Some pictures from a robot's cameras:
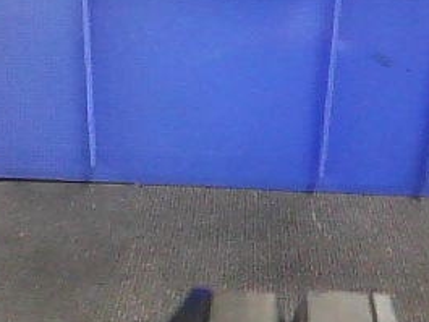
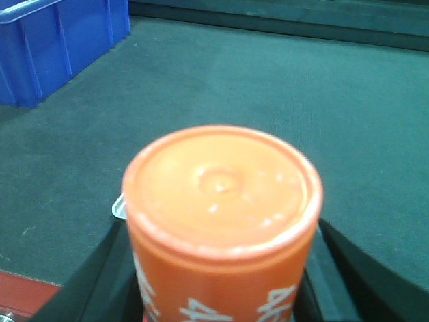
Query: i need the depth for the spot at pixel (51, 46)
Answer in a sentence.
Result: Seen from the camera, the spot at pixel (51, 46) lies at a depth of 61.2cm.
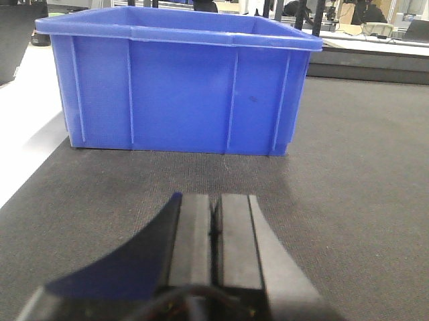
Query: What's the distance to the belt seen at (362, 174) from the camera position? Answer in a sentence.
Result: The belt seen at (362, 174) lies at roughly 46.4cm from the camera.
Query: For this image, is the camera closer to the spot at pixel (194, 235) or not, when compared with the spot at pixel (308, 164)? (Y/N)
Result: Y.
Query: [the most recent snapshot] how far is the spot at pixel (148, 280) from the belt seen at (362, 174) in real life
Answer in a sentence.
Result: The real-world distance between the belt seen at (362, 174) and the spot at pixel (148, 280) is approximately 45.7cm.
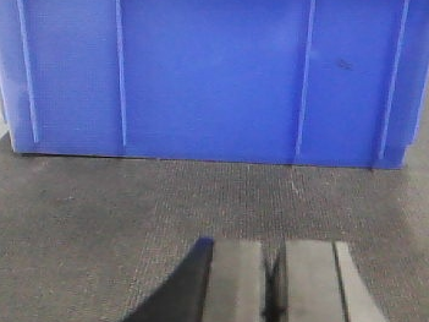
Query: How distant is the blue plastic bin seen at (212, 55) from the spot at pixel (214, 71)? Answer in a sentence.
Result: Between the spot at pixel (214, 71) and the blue plastic bin seen at (212, 55), the distance is 1.2cm.
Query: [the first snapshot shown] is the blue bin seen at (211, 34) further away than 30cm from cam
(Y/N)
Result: Y.
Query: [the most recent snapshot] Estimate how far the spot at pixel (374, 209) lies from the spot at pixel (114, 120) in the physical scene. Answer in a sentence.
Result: The direct distance between the spot at pixel (114, 120) and the spot at pixel (374, 209) works out to 20.4cm.
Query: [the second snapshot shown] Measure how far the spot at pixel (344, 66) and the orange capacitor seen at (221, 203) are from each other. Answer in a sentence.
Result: Taking depth into account, the spot at pixel (344, 66) and the orange capacitor seen at (221, 203) are 85.2cm apart.
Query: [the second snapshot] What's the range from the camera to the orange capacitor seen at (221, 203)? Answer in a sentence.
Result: The camera sees the orange capacitor seen at (221, 203) at a depth of 7.4cm.
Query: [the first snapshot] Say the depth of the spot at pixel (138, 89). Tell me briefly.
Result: The spot at pixel (138, 89) sits 45.3cm from the camera.
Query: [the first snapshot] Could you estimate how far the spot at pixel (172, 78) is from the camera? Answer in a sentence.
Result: In camera coordinates, the spot at pixel (172, 78) has a depth of 45.1cm.
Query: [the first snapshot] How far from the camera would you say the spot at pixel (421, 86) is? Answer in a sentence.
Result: The range from the camera to the spot at pixel (421, 86) is 46.2cm.
